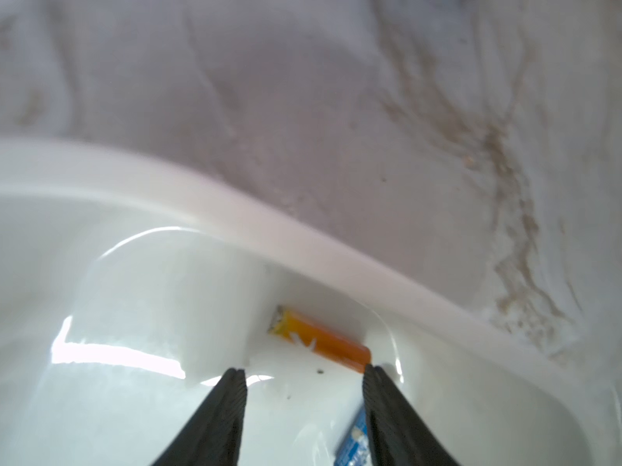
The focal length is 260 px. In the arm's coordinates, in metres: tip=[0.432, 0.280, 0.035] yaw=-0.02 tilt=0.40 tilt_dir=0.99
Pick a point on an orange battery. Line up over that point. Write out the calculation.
Orange battery: at (320, 341)
Spot straight below the gripper: (300, 359)
Gap right in the image ~ 0.007 m
Gap up in the image ~ 0.009 m
Image right, in the arm's axes = (cos(yaw), sin(yaw)) = (cos(-0.02), sin(-0.02)) = (1.000, -0.020)
Image up, in the arm's axes = (-sin(yaw), cos(yaw)) = (0.020, 1.000)
Move = gap right * image right + gap up * image up = 0.007 * (1.000, -0.020) + 0.009 * (0.020, 1.000) = (0.007, 0.009) m
New position = tip + move = (0.432, 0.280) + (0.007, 0.009) = (0.439, 0.289) m
Distance to move = sqrt(0.007**2 + 0.009**2) = 0.011 m
Lined up already (within 0.02 m)? 0.011 < 0.02, so yes
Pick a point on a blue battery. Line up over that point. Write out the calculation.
Blue battery: at (352, 440)
Spot straight below the gripper: (300, 359)
Gap right in the image ~ 0.024 m
Gap up in the image ~ -0.039 m
Image right, in the arm's axes = (cos(yaw), sin(yaw)) = (cos(-0.02), sin(-0.02)) = (1.000, -0.020)
Image up, in the arm's axes = (-sin(yaw), cos(yaw)) = (0.020, 1.000)
Move = gap right * image right + gap up * image up = 0.024 * (1.000, -0.020) + (-0.039) * (0.020, 1.000) = (0.023, -0.039) m
New position = tip + move = (0.432, 0.280) + (0.023, -0.039) = (0.455, 0.241) m
Distance to move = sqrt(0.023**2 + (-0.039)**2) = 0.045 m
Lined up already (within 0.02 m)? 0.045 >= 0.02, so no
